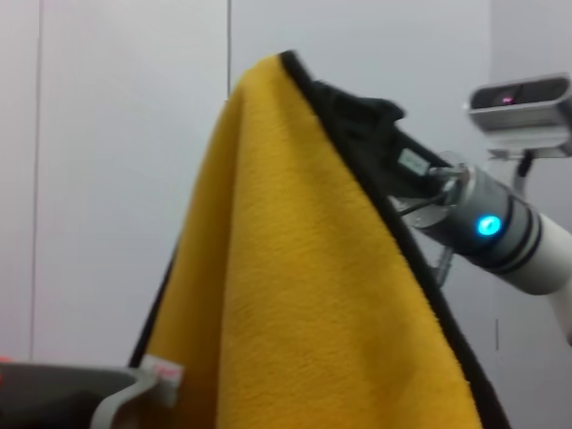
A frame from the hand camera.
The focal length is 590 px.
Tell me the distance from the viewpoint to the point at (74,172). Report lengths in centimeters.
60.1 cm
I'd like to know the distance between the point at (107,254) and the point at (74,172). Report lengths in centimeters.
9.9 cm
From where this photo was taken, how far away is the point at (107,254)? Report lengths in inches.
25.4 in
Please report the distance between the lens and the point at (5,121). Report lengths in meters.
0.525 m
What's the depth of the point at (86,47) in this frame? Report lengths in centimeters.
61.6 cm
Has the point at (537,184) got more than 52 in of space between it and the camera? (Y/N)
N
